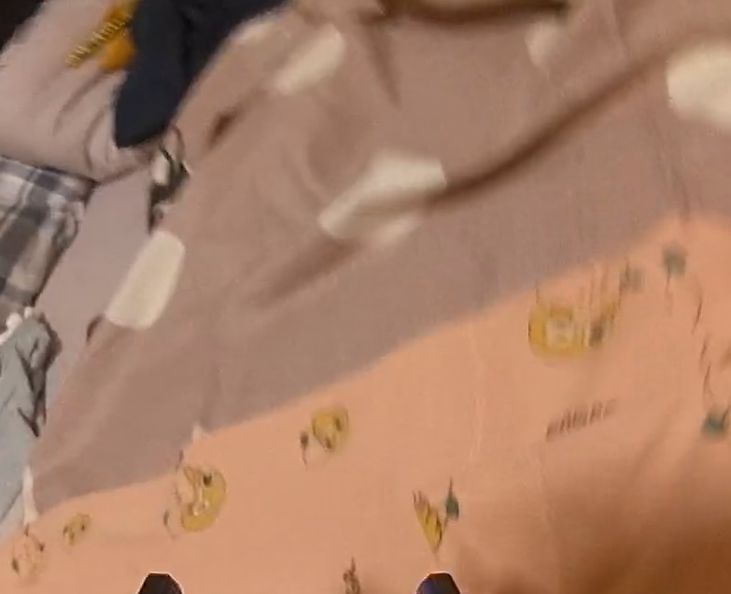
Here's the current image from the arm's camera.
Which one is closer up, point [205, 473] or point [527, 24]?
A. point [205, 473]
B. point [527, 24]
A
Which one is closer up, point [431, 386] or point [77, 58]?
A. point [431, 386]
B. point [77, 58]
A
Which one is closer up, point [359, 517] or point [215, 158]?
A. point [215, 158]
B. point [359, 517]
B
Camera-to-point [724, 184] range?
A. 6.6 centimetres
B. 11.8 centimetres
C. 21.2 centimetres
C
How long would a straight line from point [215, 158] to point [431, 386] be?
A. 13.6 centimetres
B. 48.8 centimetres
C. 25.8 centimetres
C
